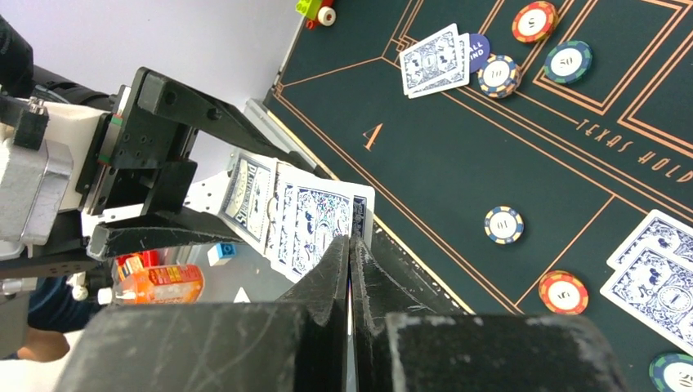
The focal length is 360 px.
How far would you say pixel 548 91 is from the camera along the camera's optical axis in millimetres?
369

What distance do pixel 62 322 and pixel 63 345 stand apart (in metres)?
0.075

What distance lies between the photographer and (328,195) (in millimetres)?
191

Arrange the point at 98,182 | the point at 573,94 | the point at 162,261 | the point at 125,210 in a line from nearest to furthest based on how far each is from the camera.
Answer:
the point at 98,182 → the point at 125,210 → the point at 573,94 → the point at 162,261

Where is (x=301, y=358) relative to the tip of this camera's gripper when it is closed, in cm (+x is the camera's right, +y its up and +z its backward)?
(-0.3, 1.1, 11.4)

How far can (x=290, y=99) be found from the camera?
66.0cm

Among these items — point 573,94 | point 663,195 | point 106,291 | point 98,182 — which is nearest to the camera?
point 98,182

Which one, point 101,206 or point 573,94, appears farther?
point 573,94

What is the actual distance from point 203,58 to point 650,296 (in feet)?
2.340

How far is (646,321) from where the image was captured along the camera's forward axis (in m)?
0.308

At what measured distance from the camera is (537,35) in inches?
14.25

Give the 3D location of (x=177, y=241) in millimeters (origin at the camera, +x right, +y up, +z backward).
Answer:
(-123, -28, -247)

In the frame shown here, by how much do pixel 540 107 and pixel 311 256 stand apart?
1.022ft

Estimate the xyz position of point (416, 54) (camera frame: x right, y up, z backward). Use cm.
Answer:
(8.5, 19.8, -47.7)

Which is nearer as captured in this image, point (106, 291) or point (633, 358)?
point (633, 358)

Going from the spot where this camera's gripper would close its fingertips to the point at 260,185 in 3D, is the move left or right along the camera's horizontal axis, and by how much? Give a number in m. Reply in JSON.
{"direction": "left", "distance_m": 0.063}

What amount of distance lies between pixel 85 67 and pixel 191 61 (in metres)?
0.159

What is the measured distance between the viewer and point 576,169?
350 millimetres

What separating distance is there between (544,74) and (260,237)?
1.100ft

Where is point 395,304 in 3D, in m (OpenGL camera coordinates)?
(0.009, -0.023, -0.080)

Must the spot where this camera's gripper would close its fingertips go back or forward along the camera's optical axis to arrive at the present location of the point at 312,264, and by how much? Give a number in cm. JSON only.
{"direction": "forward", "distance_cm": 4.8}

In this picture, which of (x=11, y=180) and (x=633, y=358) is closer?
(x=11, y=180)

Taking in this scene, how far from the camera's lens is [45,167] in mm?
149

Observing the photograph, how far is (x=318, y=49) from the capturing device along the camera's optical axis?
613 millimetres

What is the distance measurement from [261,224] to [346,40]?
42.8cm

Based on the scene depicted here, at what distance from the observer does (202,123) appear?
0.229 meters

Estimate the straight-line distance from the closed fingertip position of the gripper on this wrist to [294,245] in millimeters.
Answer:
70
